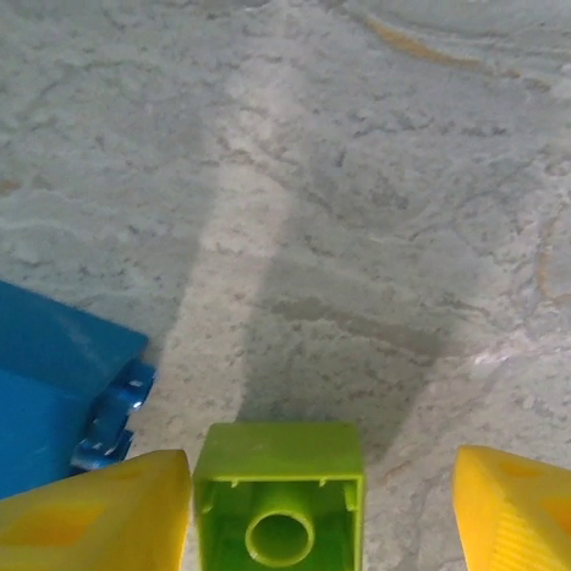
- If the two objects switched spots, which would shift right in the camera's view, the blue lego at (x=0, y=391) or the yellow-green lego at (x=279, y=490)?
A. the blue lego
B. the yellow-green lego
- A. the blue lego
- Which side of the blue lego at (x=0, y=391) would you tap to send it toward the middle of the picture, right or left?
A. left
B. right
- A. left
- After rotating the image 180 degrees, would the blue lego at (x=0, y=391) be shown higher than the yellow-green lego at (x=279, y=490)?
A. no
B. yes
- A. no
